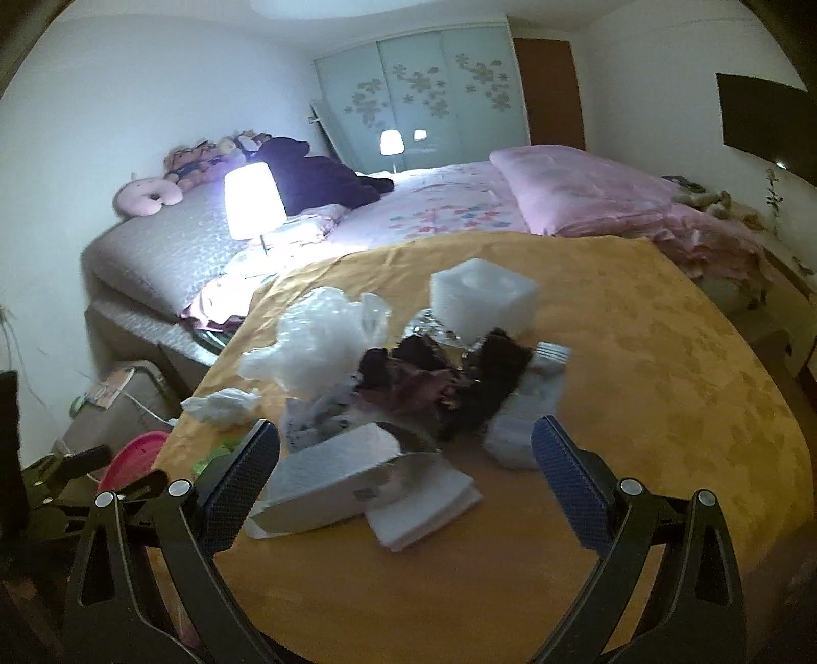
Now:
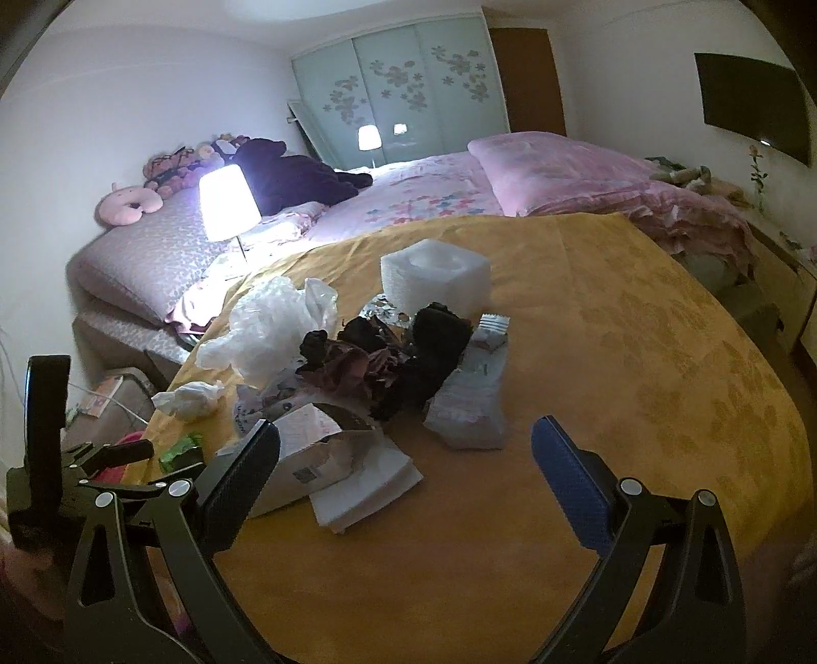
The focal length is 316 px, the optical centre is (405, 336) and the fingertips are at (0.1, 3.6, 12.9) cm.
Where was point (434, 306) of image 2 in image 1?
[497, 332]
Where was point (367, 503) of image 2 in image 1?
[429, 523]
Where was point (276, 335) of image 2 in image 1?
[328, 348]
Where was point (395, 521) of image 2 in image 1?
[454, 539]
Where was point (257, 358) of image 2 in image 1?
[305, 371]
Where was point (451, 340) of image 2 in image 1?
[512, 366]
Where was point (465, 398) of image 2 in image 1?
[522, 422]
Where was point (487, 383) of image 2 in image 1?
[543, 409]
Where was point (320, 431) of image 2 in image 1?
[386, 451]
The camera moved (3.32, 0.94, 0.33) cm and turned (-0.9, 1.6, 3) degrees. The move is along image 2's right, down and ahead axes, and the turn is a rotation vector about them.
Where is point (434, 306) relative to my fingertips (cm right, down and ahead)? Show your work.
Same point in image 1: (497, 332)
Lens distortion: small
With the camera's turn undone = (497, 332) rotated by (0.9, -1.6, -3) degrees = (487, 323)
Shift in x = 487 - 434 = 53 px
Pixels from centre = 487 - 405 = 82 px
Depth = (focal length × move right - pixels from centre × move ahead) / shift = (316 × 3.32 - 82 × 0.33) / 53 = (1049.12 - 27.06) / 53 = 1022.06 / 53 = 19.3 cm
Right of the camera = (x - centre x) × depth / focal length = (434 - 405) × 19.3 / 316 = 1.8 cm
Down from the camera = (y - centre y) × depth / focal length = (306 - 336) × 19.3 / 316 = -1.8 cm
Offset = (right, down, depth) - fingertips = (1.8, -1.8, 19.3) - (0.1, 3.6, 12.9) = (1.7, -5.4, 6.4) cm
Between the fingers? no
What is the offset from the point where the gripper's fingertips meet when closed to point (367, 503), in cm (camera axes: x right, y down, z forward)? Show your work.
Same point in image 1: (429, 523)
Lens distortion: too large to triangulate
Depth ≈ 14.3 cm
Right of the camera ≈ -1.9 cm
Down from the camera ≈ 8.5 cm
Offset = (right, down, depth) - fingertips = (-1.9, 8.5, 14.3) - (0.1, 3.6, 12.9) = (-2.0, 4.9, 1.4) cm
Between the fingers? no
